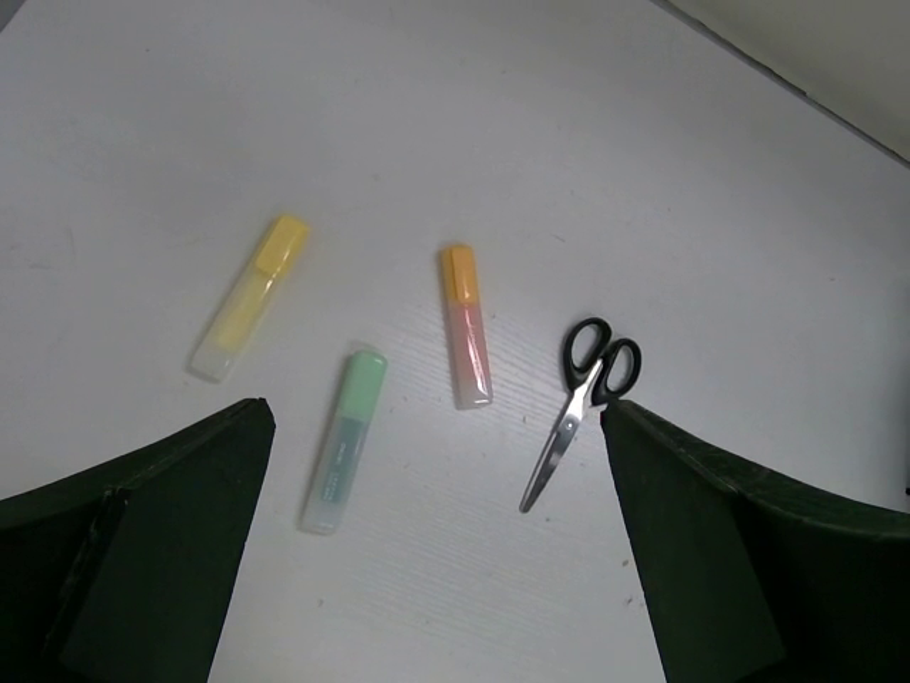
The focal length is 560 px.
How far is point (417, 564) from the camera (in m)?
0.365
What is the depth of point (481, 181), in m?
0.431
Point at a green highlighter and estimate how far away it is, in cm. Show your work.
Location: (364, 373)
Endpoints: (318, 532), (371, 351)
Span in the image = √((371 − 318)² + (532 − 351)²) = 189 px
Physical span ≈ 11.9 cm
Depth = focal length × physical span ÷ span in the image = 560 × 11.9 ÷ 189 = 35.3 cm
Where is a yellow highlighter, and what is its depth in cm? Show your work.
Location: (238, 316)
Endpoints: (202, 376), (297, 219)
Span in the image = √((297 − 202)² + (376 − 219)²) = 184 px
Physical span ≈ 11.9 cm
Depth = focal length × physical span ÷ span in the image = 560 × 11.9 ÷ 184 = 36.2 cm
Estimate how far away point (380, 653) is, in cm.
34.9
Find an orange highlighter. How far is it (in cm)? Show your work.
Location: (472, 383)
Endpoints: (458, 245), (475, 407)
Span in the image = √((475 − 458)² + (407 − 245)²) = 163 px
Physical span ≈ 11.7 cm
Depth = focal length × physical span ÷ span in the image = 560 × 11.7 ÷ 163 = 40.2 cm
